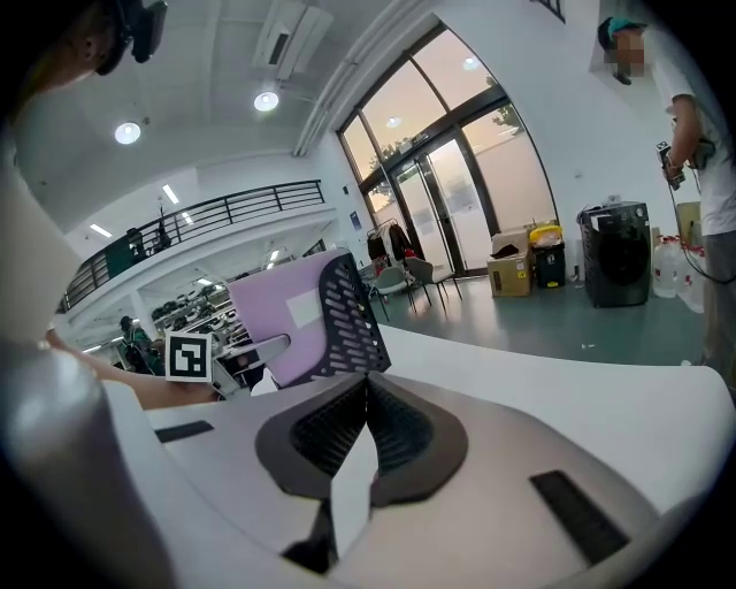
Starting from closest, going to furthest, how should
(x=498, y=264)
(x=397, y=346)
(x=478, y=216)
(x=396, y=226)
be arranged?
(x=397, y=346), (x=498, y=264), (x=478, y=216), (x=396, y=226)

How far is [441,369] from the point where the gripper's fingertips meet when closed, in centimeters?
32.9

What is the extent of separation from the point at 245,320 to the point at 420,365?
0.39 meters

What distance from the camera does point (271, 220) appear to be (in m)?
3.66

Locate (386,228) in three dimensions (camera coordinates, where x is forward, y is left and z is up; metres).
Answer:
(3.287, -0.368, 1.157)

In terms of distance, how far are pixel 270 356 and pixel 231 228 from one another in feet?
13.97

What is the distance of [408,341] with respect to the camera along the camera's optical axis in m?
0.53

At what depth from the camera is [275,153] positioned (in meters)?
3.88

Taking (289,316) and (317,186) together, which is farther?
(317,186)

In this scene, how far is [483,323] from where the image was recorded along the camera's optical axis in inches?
64.16

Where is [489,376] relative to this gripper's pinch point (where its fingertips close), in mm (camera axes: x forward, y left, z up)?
(163, -237, -117)

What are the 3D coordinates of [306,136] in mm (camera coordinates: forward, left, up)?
(3665, 1665, 4083)

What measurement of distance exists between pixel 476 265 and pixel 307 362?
328.0cm

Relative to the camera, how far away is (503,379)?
0.25 m

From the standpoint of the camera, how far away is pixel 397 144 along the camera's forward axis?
9.342 ft

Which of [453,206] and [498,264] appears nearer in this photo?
[498,264]

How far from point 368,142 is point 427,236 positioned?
256.1cm

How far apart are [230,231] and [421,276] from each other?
12.927 ft

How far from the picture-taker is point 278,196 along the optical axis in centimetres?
398.3

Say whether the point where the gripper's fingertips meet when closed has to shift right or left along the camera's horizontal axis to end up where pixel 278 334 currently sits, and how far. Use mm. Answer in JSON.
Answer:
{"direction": "left", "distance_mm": 153}

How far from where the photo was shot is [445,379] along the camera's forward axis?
1.050ft

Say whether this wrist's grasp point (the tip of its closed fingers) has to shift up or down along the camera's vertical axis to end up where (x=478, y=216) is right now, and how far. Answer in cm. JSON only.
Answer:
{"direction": "up", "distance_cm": 119.9}

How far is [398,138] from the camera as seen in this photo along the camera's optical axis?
2768mm

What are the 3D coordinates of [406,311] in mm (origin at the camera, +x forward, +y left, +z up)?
(2752, -620, -384)

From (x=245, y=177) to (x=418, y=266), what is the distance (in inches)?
186.40

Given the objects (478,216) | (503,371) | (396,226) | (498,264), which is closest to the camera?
(503,371)

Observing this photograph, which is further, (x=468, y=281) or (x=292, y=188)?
(x=292, y=188)
